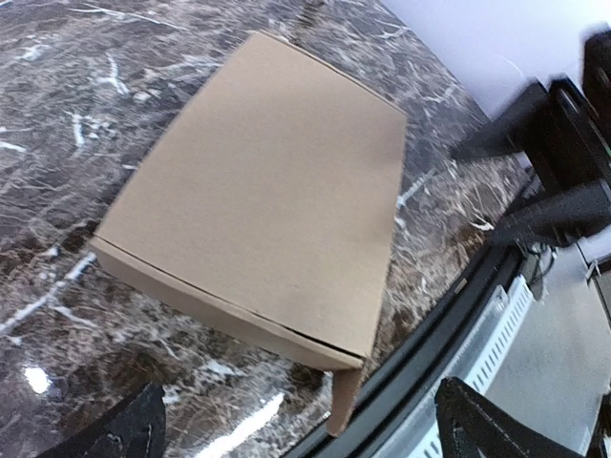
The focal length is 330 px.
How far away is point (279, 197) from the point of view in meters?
0.215

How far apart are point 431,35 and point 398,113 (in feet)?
1.740

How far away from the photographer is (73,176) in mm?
222

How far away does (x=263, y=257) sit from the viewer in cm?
19.4

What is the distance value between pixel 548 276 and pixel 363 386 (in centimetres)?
42.9

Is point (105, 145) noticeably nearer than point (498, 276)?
Yes

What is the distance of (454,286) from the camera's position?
0.339 meters

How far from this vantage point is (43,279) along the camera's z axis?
0.186 metres

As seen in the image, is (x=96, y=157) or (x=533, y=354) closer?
(x=96, y=157)

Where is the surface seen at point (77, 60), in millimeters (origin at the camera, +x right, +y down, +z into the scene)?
(-232, -180, 260)

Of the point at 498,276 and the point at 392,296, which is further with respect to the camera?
the point at 498,276

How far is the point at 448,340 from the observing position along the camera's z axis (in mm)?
311

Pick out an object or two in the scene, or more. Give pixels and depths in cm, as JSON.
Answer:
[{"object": "box", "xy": [267, 191], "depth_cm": 21.3}]

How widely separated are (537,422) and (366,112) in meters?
0.463

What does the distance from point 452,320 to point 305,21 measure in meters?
0.466

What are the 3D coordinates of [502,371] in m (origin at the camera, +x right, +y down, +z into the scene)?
(0.250, 0.172, 0.320)

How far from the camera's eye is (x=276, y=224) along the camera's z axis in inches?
8.12

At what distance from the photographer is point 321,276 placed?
0.204 metres
